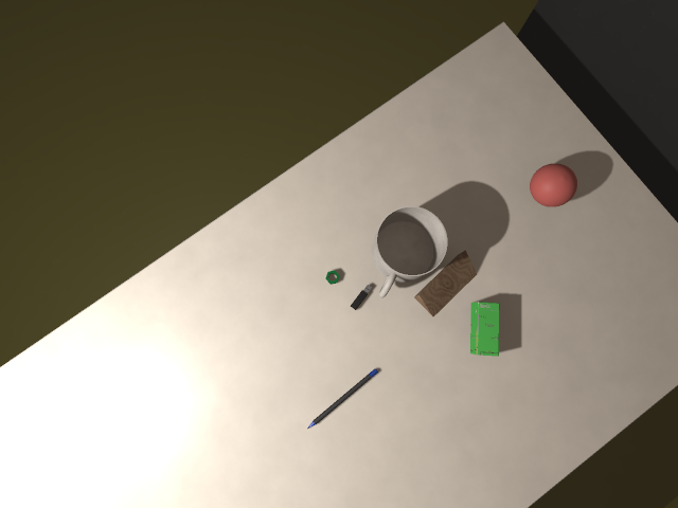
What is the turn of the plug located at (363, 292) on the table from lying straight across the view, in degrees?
53°.

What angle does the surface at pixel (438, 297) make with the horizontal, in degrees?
47°.

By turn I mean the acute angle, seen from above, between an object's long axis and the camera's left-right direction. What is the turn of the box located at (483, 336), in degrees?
86°.

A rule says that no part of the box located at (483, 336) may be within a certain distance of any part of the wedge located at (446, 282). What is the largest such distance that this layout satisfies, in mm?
25 millimeters.

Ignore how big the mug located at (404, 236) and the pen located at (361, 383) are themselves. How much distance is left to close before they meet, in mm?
111 millimeters.

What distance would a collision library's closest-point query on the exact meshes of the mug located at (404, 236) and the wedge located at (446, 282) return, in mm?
14 millimeters.

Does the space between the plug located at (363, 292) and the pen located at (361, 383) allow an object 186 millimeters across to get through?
No.

